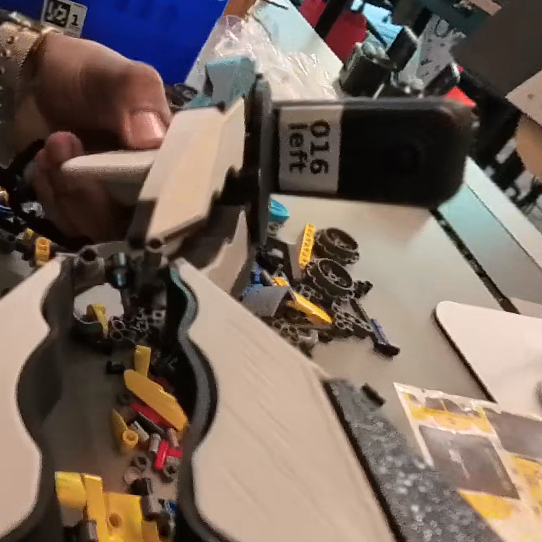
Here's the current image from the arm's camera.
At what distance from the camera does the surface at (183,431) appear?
roughly 266 millimeters
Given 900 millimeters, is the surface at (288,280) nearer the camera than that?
yep
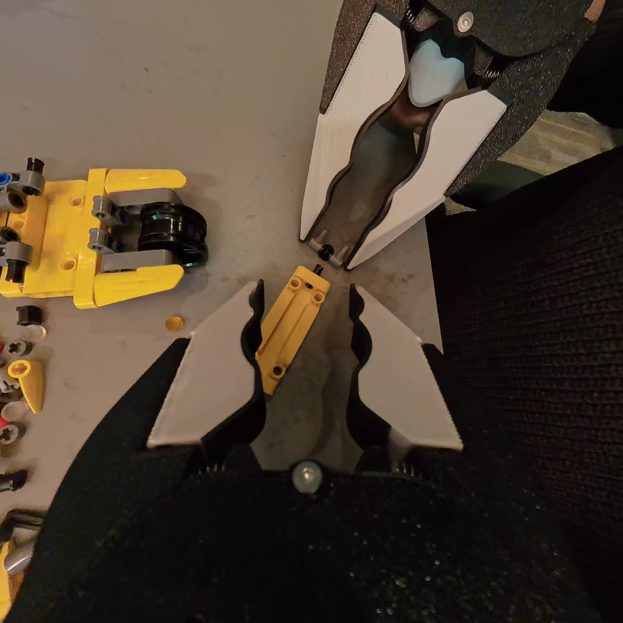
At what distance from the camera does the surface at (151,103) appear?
roughly 165 millimeters
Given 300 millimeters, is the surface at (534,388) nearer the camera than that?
yep
